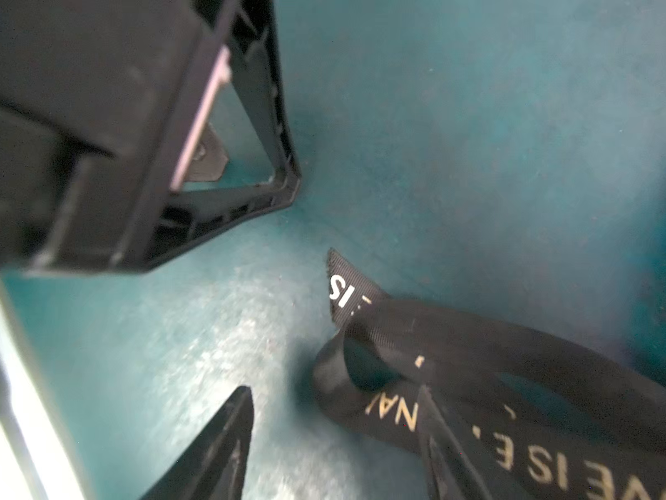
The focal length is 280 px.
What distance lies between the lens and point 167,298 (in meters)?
0.131

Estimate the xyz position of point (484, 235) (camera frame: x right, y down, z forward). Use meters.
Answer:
(0.075, -0.007, 0.140)

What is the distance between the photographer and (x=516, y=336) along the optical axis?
5.03 inches

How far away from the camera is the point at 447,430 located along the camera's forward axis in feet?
0.241

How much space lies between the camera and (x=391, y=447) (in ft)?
0.411

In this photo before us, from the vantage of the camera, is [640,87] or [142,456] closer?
[142,456]

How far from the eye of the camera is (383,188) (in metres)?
0.142

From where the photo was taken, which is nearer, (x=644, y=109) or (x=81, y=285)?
(x=81, y=285)

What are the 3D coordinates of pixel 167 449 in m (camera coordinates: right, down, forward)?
(-0.071, 0.081, 0.122)

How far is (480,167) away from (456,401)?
10.7 centimetres

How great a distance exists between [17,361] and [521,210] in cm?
24.2

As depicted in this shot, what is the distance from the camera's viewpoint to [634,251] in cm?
14.1

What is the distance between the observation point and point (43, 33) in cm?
3.6

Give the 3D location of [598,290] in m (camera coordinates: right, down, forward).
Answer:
(0.130, 0.018, 0.138)

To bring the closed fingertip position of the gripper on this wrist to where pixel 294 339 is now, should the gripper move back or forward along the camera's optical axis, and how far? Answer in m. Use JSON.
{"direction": "forward", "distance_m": 0.035}

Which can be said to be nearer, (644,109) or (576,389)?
(576,389)

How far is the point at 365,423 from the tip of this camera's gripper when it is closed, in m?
0.040

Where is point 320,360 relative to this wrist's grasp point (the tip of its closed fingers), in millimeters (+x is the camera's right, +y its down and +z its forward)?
(-4, -2, 32)

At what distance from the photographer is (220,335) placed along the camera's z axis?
129mm

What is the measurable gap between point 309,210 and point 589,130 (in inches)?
6.12

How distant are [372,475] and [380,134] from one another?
0.491ft

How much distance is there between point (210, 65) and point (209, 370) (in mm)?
116

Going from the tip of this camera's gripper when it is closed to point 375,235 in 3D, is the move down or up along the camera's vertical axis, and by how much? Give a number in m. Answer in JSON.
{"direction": "up", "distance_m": 0.055}

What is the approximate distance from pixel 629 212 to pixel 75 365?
277 millimetres

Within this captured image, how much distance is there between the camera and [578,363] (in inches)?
4.89
